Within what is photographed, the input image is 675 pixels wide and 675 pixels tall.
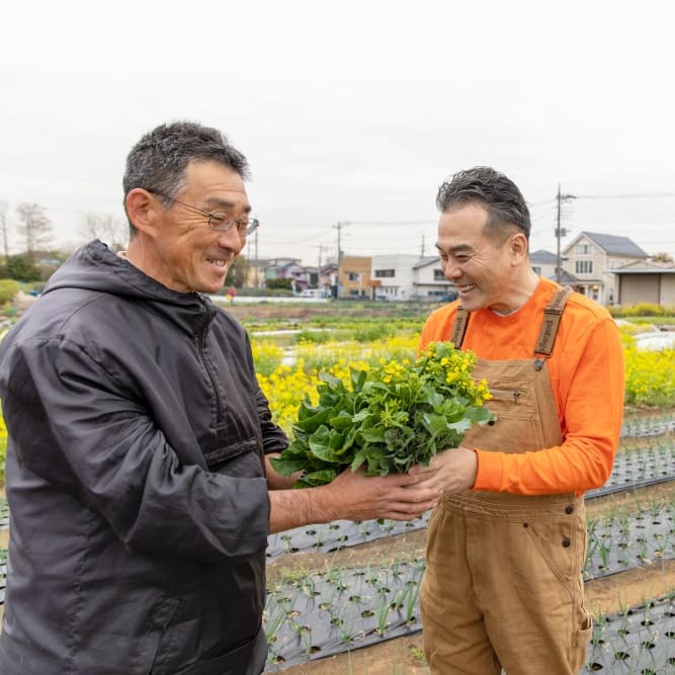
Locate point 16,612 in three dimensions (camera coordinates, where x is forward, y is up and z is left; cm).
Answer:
(143, -65, 76)

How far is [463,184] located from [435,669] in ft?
5.41

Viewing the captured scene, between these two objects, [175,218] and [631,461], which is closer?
[175,218]

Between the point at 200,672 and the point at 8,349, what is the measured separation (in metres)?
0.91

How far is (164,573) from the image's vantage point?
1.42 meters

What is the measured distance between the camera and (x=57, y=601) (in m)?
1.37

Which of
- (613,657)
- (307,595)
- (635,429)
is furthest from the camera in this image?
(635,429)

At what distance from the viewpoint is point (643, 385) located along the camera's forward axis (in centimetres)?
790

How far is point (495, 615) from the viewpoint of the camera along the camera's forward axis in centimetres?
191

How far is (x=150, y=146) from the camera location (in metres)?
1.56

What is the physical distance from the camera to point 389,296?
59969mm

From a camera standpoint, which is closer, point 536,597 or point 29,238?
point 536,597

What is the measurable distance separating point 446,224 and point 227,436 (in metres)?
0.97

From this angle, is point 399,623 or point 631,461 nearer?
point 399,623

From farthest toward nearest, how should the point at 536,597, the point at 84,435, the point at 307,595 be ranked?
1. the point at 307,595
2. the point at 536,597
3. the point at 84,435

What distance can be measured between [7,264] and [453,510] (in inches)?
1847

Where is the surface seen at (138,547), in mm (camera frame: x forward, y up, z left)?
(1348, -470, 445)

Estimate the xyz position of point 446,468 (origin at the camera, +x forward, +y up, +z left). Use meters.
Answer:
(1.71, -0.37, -0.31)

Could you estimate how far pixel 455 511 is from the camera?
6.61ft

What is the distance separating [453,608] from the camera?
2012 mm

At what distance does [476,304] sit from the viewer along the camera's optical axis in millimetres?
2012

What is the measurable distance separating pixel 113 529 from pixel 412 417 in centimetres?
79

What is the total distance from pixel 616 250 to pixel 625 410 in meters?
51.7
